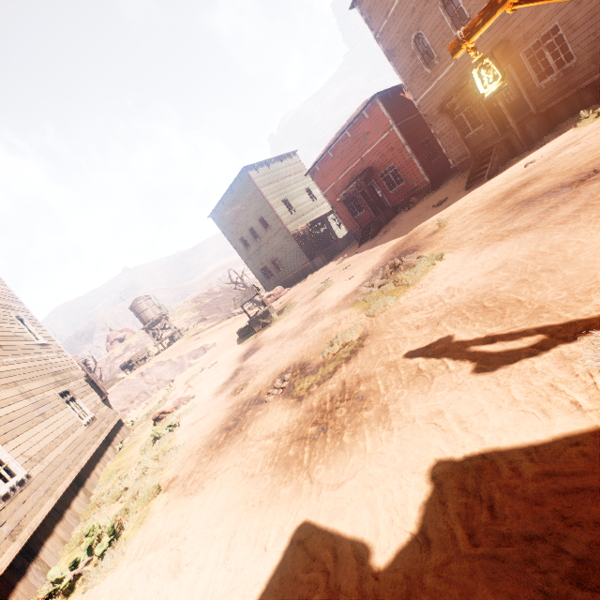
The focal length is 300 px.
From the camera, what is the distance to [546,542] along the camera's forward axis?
1.79 metres

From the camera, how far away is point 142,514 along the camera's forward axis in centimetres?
574

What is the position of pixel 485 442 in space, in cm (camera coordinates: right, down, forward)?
(159, 122, 257)

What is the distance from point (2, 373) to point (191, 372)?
11694 millimetres

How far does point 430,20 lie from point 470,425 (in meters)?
18.2

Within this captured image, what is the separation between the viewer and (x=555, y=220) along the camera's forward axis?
212 inches

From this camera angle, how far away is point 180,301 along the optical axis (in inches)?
3083

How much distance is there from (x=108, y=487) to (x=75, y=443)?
86.4 inches

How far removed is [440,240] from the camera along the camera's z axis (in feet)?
29.3

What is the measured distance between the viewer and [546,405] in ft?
8.25

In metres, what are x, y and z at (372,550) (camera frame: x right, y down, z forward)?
(0.58, 2.00, 2.39)

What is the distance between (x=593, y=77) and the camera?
10648mm

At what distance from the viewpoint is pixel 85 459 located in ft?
31.0

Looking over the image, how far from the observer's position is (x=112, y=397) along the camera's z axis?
2106cm

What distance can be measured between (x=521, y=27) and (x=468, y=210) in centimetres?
807

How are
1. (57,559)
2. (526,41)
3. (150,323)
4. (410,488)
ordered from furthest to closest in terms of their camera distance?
1. (150,323)
2. (526,41)
3. (57,559)
4. (410,488)

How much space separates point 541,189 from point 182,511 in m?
10.2

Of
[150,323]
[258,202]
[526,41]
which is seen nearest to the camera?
[526,41]

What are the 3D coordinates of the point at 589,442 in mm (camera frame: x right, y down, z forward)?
(2017, 990, 2092)

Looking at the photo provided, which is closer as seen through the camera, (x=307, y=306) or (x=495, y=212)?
(x=495, y=212)

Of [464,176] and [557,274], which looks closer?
[557,274]

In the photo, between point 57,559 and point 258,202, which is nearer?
point 57,559

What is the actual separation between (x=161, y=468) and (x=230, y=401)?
2222 millimetres
